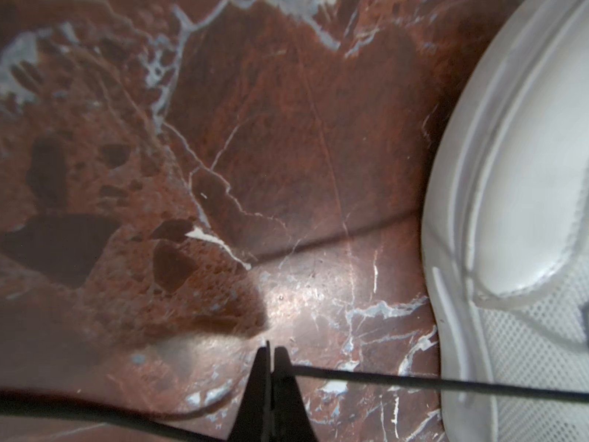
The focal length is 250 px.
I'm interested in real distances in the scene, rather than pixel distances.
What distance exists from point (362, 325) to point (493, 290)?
0.054 m

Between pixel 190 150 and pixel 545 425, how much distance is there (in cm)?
16.8

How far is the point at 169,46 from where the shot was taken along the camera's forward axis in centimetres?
7.0

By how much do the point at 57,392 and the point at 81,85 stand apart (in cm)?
9.8

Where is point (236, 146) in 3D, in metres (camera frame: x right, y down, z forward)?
(-0.020, -0.024, 0.084)

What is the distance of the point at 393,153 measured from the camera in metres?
0.107

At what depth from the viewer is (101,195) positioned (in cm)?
7.3

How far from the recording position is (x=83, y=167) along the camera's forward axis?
0.069m

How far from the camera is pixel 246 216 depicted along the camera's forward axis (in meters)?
0.091

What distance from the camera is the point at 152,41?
68 mm

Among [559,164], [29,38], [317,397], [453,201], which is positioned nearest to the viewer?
[29,38]

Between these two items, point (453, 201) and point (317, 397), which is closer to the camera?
point (453, 201)

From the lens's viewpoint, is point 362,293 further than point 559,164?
Yes

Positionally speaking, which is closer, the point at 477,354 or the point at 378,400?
the point at 477,354

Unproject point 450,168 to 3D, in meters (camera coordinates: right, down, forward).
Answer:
(0.059, -0.019, 0.100)

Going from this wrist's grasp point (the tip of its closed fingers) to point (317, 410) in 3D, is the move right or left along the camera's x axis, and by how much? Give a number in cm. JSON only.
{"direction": "right", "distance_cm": 2.1}

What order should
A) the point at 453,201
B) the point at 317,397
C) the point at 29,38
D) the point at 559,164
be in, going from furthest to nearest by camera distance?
the point at 317,397
the point at 453,201
the point at 559,164
the point at 29,38

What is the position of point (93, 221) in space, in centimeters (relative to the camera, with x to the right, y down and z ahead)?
(-6.4, 0.0, 7.4)

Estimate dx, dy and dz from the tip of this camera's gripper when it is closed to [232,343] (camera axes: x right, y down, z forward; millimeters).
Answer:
(-17, -3, 8)

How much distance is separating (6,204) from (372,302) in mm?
140

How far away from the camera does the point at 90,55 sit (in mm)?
64

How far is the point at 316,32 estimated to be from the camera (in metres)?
0.084

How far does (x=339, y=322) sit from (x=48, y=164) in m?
0.122

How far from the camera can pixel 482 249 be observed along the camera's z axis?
0.096 metres

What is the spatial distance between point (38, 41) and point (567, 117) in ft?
0.485

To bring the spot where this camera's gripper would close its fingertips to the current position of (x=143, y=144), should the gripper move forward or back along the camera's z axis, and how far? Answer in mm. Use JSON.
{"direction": "back", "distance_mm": 20}

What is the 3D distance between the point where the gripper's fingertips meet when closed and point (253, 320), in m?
0.017
